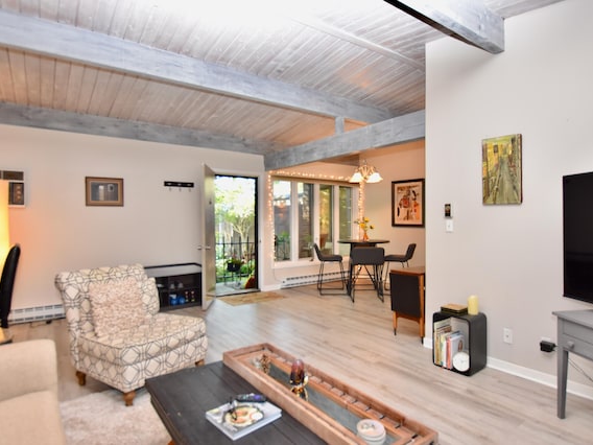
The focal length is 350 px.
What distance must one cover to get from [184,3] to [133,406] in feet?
9.51

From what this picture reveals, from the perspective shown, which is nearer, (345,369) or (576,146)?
(576,146)

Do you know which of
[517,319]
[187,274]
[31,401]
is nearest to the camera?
[31,401]

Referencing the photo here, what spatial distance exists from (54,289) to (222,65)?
145 inches

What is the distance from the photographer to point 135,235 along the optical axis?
5292 millimetres

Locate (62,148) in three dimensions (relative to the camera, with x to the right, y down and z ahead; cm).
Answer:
(-314, -99, 476)

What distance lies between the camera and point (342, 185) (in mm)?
7686

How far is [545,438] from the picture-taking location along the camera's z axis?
2001 millimetres

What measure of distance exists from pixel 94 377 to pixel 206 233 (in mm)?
2778

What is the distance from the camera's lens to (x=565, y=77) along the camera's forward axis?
2.52 m

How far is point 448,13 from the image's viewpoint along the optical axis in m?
2.22

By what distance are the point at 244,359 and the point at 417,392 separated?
1.32 meters

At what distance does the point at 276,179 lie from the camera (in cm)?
671

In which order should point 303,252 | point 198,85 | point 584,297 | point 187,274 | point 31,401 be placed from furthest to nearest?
point 303,252, point 187,274, point 198,85, point 584,297, point 31,401

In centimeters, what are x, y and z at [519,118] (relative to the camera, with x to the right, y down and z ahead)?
(175, -82, 275)

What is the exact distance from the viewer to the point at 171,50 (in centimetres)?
320

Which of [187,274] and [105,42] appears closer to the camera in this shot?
[105,42]

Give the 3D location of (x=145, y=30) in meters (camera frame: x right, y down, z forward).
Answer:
(-1.23, -1.56, 2.88)

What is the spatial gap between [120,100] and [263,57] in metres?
2.14

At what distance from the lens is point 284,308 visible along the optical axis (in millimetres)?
5123

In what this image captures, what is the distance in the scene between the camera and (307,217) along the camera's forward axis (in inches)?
289

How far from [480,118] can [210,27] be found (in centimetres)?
239

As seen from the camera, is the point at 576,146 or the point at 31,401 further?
the point at 576,146
